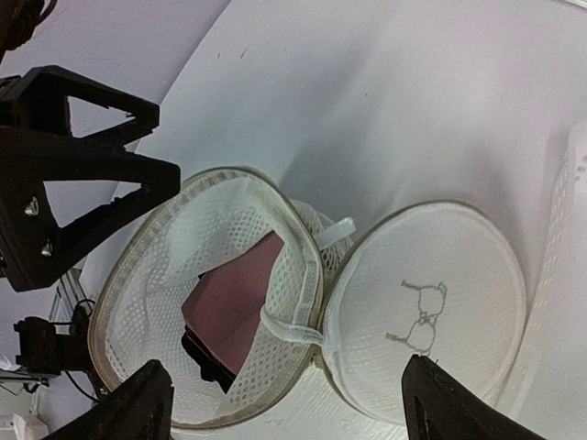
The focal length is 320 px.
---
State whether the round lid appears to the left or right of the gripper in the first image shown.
right
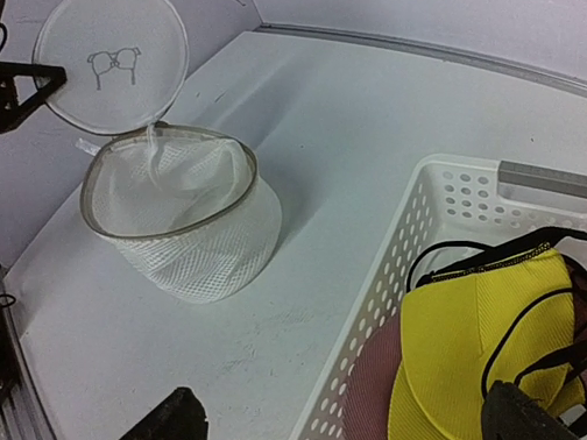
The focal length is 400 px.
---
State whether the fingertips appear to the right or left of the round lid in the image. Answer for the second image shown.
right
